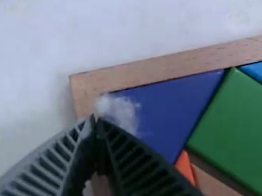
How far from the camera would you say the green square at [252, 131] is? Answer: 5.1 inches
How far from the camera would you say the dark blue triangle at [174, 107] is? Answer: 5.0 inches
How far from the camera would you say the surface at [161, 109] is? Answer: 5.0 inches
How far from the camera would you say the surface at [149, 131] is? Answer: 5.0 inches
